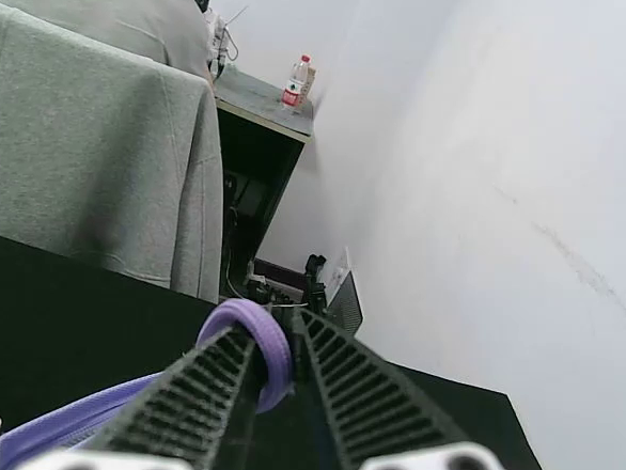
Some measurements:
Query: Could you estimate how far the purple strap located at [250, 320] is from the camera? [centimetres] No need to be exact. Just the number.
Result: 12
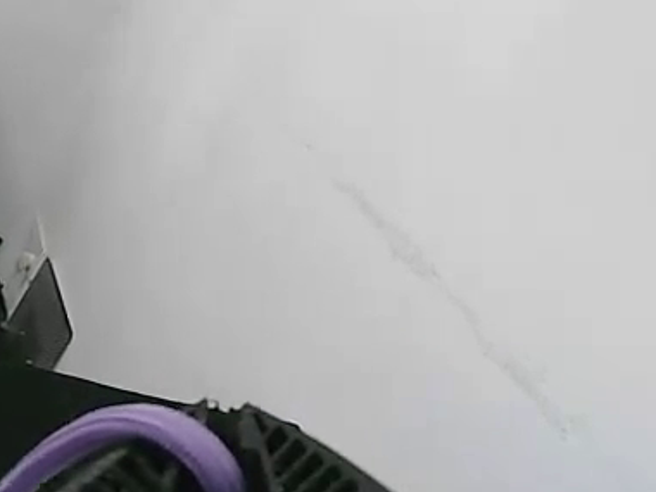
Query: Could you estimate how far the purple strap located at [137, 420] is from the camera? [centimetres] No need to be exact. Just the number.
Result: 12
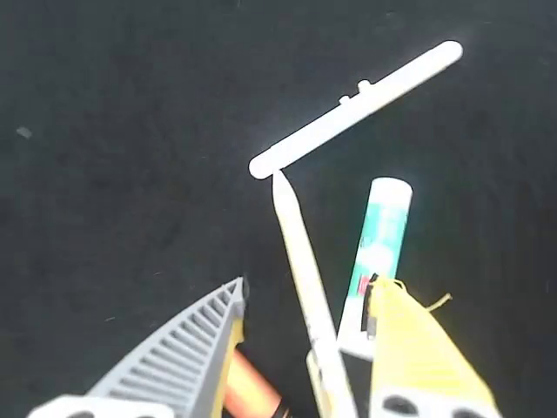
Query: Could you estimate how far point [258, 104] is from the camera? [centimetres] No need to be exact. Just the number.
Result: 21
